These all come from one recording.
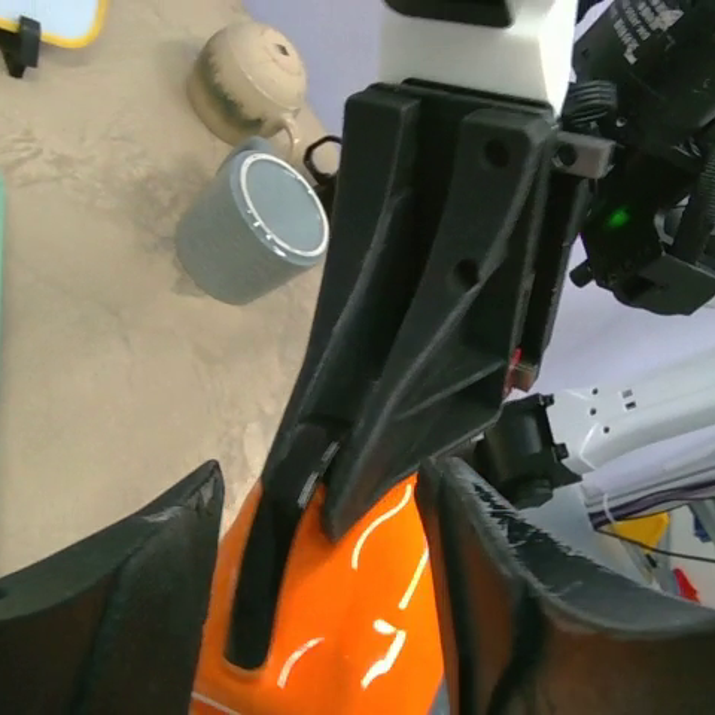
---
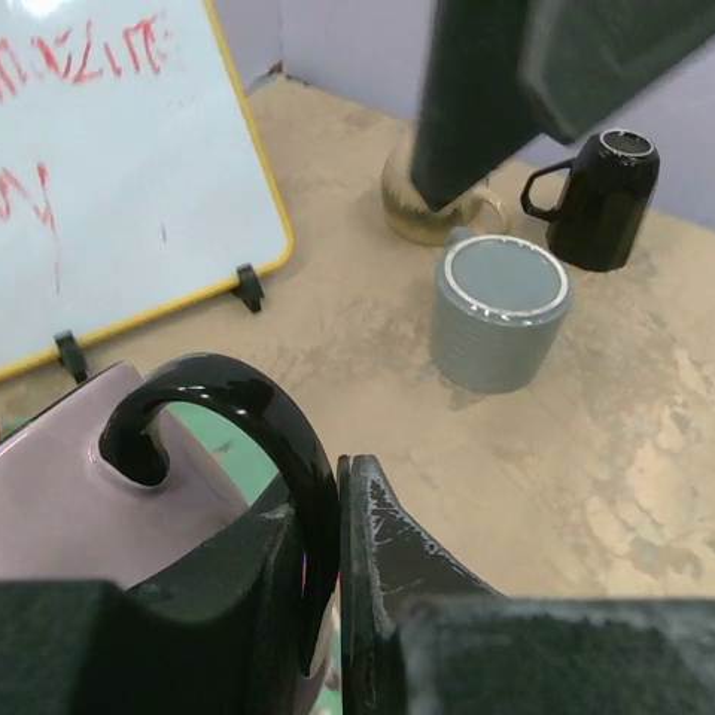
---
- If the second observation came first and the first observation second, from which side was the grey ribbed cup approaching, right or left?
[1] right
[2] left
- 1
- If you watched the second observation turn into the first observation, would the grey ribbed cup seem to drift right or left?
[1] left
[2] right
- 1
